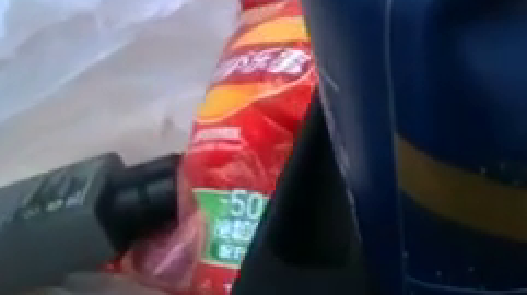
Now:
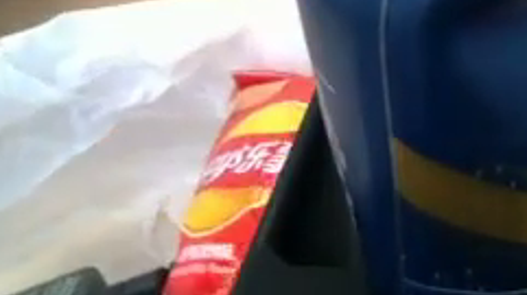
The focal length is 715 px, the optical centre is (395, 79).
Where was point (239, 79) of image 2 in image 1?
[244, 1]
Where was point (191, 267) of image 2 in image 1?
[203, 146]
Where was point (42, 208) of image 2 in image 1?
[68, 105]
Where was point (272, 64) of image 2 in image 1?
out of view
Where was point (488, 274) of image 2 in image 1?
on the gripper
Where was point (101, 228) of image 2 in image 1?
[118, 126]
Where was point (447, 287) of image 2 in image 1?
on the gripper
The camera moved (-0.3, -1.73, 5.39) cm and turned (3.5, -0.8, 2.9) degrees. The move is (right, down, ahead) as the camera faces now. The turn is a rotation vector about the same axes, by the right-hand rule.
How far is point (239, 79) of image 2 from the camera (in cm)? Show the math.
Same point in image 1: (244, 1)
Lens distortion: small
Without the rotation = (244, 1) rotated by (-3.5, 0.8, -2.9) degrees = (252, 53)
Parallax in y = 53 - 79 = -26 px
Pixels from centre = 53 - 79 = -26 px
Depth = (focal length · move down - pixels from centre · move ahead) / parallax = (715 · (-1.73) - (-26) · 5.39) / (-26) = (-1236.95 - (-140.14)) / (-26) = -1096.81 / (-26) = 42.2 cm
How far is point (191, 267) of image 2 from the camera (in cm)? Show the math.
Same point in image 1: (203, 146)
Lens distortion: small
Without the rotation = (203, 146) rotated by (-3.5, 0.8, -2.9) degrees = (217, 199)
Parallax in y = 199 - 267 = -68 px
Pixels from centre = 199 - 79 = 120 px
Depth = (focal length · move down - pixels from centre · move ahead) / parallax = (715 · (-1.73) - 120 · 5.39) / (-68) = (-1236.95 - 646.8) / (-68) = -1883.75 / (-68) = 27.7 cm
